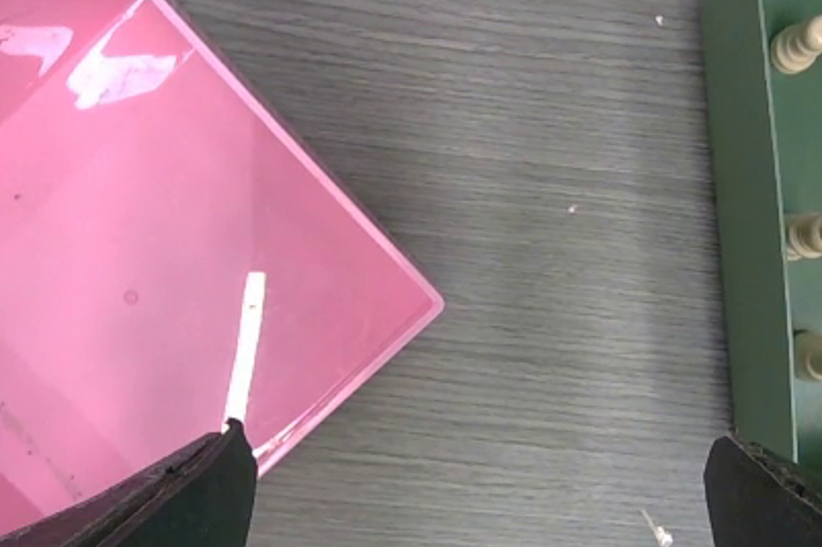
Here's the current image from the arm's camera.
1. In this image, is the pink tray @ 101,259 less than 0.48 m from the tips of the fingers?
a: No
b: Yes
b
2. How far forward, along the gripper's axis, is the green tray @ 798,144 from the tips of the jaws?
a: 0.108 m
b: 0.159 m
b
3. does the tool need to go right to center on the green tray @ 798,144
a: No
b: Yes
b
